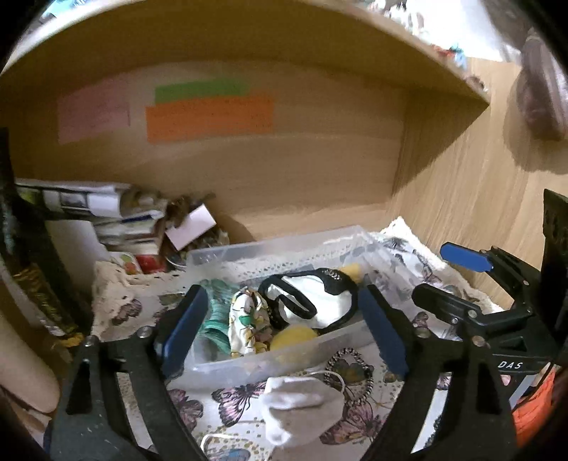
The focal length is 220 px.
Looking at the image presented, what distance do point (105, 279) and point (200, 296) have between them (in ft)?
0.729

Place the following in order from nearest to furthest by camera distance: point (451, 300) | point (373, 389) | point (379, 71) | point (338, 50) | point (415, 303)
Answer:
point (451, 300)
point (415, 303)
point (373, 389)
point (338, 50)
point (379, 71)

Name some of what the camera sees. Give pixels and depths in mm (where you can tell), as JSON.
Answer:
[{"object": "floral scrunchie", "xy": [245, 323], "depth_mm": 182}, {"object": "beaded hair tie", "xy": [350, 372]}, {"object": "yellow sponge", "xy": [293, 339]}, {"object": "black-and-white cloth", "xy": [316, 301], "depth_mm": 248}, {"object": "butterfly-print cloth", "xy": [199, 404], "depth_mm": 149}, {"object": "clear plastic bin", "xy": [249, 358]}]

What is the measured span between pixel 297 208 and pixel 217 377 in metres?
0.338

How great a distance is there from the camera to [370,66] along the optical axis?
0.249m

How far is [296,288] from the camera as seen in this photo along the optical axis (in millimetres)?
270

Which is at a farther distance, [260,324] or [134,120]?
[134,120]

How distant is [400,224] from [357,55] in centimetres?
35.9

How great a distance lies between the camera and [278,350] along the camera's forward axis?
15.7 cm

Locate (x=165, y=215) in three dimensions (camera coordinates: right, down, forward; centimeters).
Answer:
(-16.8, -2.1, 27.8)

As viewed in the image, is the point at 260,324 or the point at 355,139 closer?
the point at 260,324

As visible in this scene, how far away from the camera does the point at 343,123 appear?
0.374 meters

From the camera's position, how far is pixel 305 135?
0.363 m

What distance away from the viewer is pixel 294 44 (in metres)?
0.194

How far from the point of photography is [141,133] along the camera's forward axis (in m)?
0.258

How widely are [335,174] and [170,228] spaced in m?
0.323

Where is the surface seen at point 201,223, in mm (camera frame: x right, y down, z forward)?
(-118, -9, 297)

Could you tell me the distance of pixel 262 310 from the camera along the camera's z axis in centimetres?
21.4
